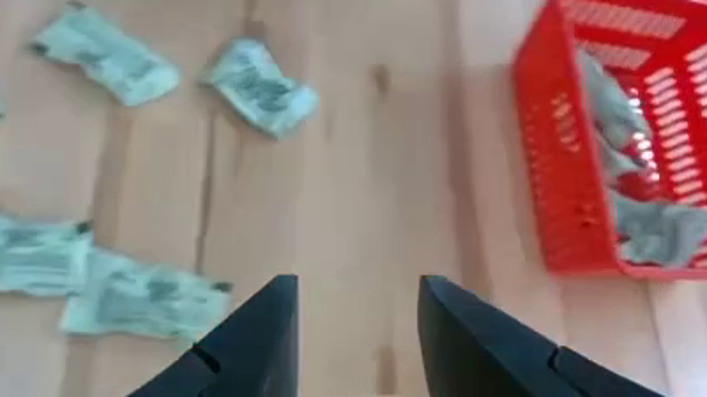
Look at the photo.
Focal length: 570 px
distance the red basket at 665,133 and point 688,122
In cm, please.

1.3 centimeters

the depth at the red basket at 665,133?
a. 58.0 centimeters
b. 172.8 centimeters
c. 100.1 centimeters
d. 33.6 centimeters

d

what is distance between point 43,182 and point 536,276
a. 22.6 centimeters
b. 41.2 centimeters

a

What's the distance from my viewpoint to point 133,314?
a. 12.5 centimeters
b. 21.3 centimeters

b

